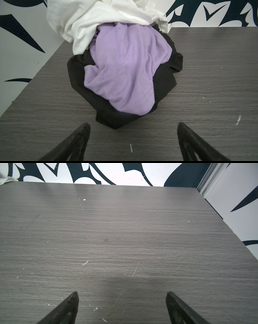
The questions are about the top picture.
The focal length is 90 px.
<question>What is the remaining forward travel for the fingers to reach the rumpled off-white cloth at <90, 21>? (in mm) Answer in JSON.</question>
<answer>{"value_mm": 150}</answer>
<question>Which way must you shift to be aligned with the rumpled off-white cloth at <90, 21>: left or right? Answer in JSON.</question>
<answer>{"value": "left"}</answer>
